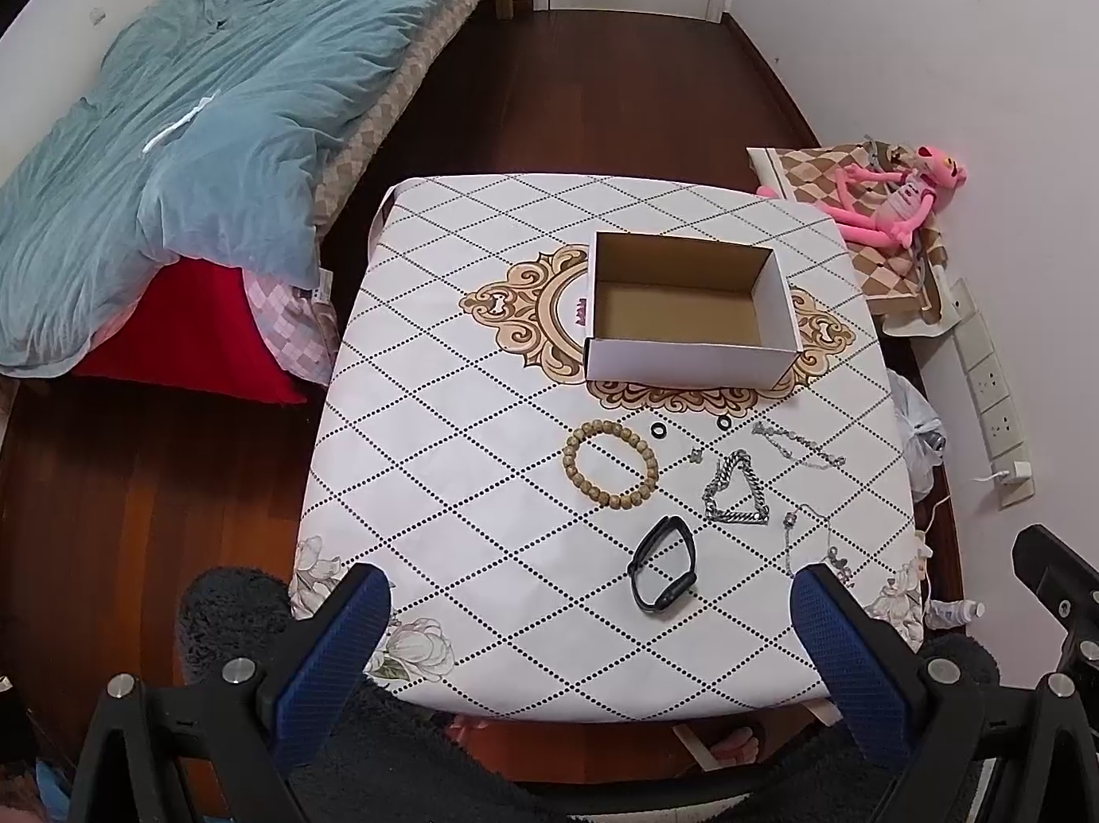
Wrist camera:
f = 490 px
1. Which would leave less of the scene visible when the robot holds it up to its camera, the open cardboard box at x=686, y=309 or the black wristband?
the open cardboard box
2. Is a small cleared corner of the counter enough for the black wristband if it's enough for the open cardboard box at x=686, y=309?
yes
